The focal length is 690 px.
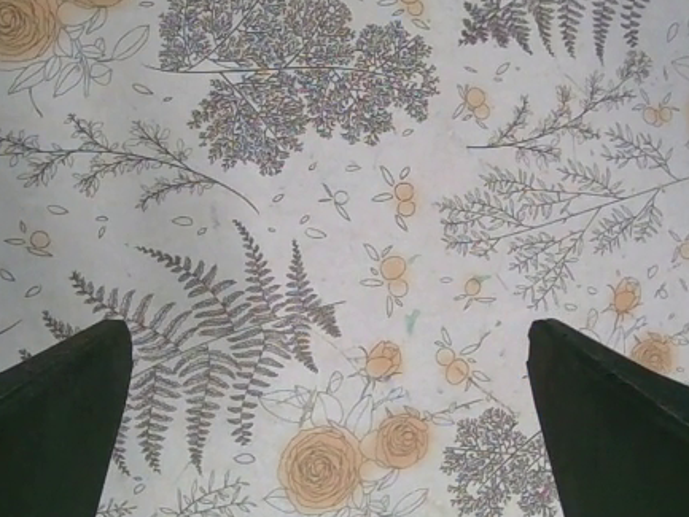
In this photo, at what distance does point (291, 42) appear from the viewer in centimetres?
31.1

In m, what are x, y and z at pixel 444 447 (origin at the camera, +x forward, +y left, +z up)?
(0.336, -0.049, -0.092)

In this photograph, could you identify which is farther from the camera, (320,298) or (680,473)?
(320,298)

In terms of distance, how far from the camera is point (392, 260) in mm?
327

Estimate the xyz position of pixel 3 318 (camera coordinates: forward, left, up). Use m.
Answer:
(0.278, 0.139, -0.025)

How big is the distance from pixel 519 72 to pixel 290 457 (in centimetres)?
21.9

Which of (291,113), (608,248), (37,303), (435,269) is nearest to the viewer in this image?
(37,303)

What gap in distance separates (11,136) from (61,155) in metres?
0.020

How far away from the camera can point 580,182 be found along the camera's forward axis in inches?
14.02

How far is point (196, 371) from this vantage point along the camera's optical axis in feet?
0.988

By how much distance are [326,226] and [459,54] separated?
109mm

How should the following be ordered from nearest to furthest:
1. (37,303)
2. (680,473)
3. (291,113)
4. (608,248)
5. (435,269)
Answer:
(680,473), (37,303), (291,113), (435,269), (608,248)

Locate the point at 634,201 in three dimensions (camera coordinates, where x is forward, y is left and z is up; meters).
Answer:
(0.366, -0.155, 0.031)

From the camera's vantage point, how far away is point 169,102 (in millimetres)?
296

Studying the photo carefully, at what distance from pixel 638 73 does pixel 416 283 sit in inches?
6.74

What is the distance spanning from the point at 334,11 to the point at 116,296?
16.3cm

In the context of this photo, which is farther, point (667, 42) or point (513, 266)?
point (667, 42)

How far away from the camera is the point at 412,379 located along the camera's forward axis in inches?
13.01

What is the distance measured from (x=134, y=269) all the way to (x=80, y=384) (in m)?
0.180

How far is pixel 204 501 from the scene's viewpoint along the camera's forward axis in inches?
11.92

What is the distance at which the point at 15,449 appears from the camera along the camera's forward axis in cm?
9.6

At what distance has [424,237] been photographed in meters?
0.331
